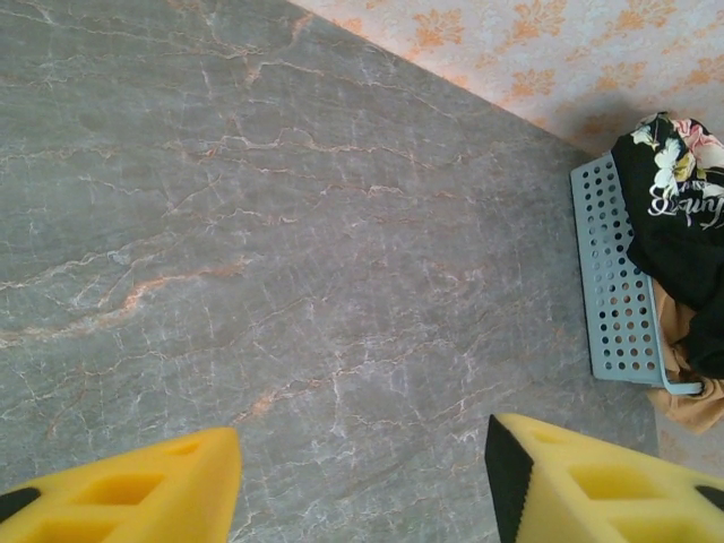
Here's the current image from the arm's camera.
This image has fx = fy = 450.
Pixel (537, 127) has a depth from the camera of 56 cm.
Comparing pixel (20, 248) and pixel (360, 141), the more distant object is pixel (360, 141).
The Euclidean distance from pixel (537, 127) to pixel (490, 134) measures 10 cm.
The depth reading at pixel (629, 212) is 46 cm.
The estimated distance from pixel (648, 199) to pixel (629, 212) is 2 cm.
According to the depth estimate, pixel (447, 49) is 46 cm from the camera.
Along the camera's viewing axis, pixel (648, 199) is 46 cm out.
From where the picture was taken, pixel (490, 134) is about 51 cm away.
